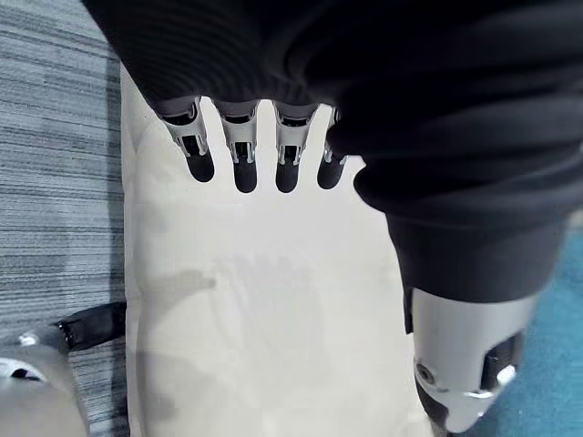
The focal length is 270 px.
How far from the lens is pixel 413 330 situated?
0.265 ft

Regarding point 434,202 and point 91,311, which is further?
point 91,311

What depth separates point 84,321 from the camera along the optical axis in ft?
1.796

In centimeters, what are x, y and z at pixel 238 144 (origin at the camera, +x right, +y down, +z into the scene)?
(-3.4, -4.6, 15.1)

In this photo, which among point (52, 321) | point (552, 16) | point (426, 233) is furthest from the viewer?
point (52, 321)

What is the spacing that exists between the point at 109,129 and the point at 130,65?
2.283ft

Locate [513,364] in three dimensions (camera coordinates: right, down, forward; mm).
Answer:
(56, 36, 71)

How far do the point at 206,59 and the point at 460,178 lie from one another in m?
0.070

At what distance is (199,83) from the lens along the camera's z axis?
3.38 inches

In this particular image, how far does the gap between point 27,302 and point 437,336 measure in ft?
2.335

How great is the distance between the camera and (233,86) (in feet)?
0.277

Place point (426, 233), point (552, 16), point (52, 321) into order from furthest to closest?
point (52, 321), point (426, 233), point (552, 16)

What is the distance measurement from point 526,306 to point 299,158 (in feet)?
0.443

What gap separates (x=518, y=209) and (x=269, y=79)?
6.7 centimetres

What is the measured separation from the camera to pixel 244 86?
0.273 ft

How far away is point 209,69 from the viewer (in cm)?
7.8

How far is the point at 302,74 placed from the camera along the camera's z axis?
0.214ft

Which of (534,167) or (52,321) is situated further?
(52,321)

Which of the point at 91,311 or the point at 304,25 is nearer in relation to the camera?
the point at 304,25

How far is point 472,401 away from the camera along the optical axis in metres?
0.079

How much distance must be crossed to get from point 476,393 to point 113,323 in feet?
2.215

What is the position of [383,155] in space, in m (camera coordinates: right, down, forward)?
(0.018, -0.016, 0.060)

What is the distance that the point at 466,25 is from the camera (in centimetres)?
4.0
